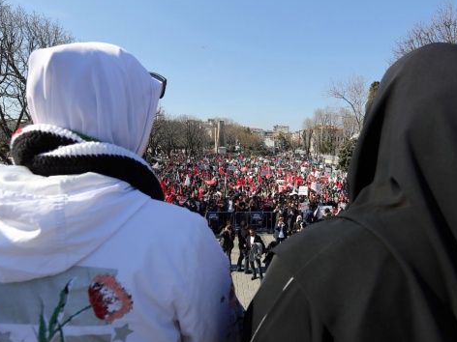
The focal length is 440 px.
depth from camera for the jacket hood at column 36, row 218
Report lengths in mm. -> about 672 mm
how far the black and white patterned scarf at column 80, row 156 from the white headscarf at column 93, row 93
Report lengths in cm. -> about 12.2 cm
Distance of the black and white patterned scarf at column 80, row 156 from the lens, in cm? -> about 73.6 cm
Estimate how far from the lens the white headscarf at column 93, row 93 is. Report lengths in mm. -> about 776 mm
